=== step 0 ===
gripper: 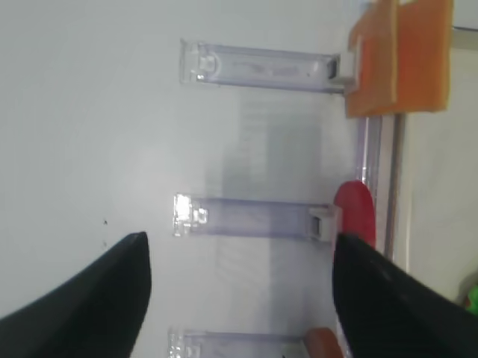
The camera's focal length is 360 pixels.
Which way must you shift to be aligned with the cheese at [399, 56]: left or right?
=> right
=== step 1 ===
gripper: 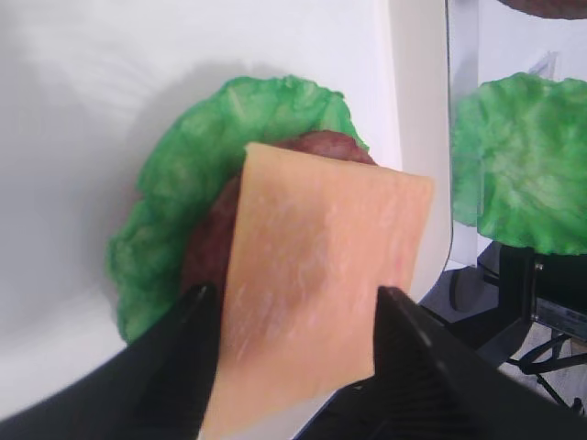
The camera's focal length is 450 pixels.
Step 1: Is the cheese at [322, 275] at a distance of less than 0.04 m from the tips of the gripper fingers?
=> yes
